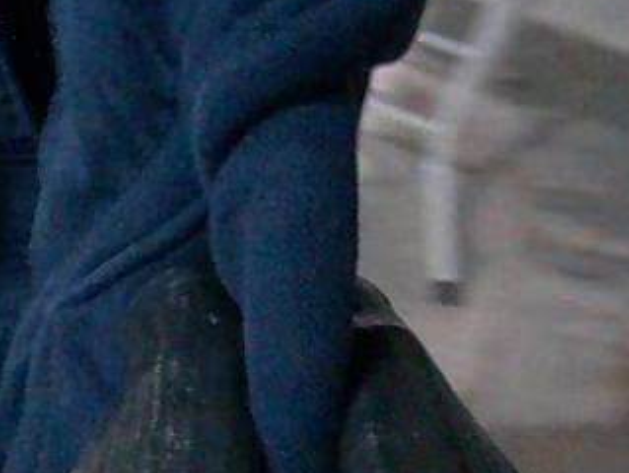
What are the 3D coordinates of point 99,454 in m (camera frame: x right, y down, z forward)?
(-0.016, 0.017, 0.059)

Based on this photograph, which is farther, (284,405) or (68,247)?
(68,247)

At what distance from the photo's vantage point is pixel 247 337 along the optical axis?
0.065 metres

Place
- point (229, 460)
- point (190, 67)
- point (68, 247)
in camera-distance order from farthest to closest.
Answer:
point (68, 247), point (190, 67), point (229, 460)

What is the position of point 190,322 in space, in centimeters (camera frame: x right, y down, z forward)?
(-1.1, 0.7, 6.7)

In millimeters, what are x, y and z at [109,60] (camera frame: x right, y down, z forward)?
(-23, -20, 90)

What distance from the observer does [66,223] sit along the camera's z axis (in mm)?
104

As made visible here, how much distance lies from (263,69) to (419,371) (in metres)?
0.028

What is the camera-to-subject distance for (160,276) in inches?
2.98

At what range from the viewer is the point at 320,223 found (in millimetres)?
66

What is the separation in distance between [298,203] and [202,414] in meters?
0.019

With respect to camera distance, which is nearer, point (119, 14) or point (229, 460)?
point (229, 460)

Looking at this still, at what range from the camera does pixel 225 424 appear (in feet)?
0.196

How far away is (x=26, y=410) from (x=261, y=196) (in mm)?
59

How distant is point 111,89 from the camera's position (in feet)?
0.301

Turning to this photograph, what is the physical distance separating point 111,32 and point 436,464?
0.190 ft

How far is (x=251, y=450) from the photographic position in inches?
2.38

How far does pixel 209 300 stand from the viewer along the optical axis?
7.1 cm

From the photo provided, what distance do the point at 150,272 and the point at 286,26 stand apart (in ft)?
0.105

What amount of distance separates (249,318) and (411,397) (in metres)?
0.014

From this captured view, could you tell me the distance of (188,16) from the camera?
8.1cm

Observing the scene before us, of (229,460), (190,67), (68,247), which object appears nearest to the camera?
(229,460)
